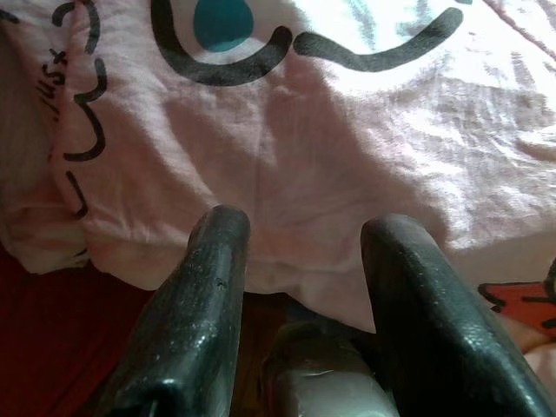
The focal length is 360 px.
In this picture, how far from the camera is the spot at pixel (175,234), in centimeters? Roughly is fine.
Around 18 cm.

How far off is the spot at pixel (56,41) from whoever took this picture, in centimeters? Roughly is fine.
Somewhere near 18 cm.

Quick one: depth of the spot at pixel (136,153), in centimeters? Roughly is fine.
Around 16 cm.

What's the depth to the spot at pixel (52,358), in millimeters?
Maybe 362 mm.

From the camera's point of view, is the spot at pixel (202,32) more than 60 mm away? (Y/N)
Y

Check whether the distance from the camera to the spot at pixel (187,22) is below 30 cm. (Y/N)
Y

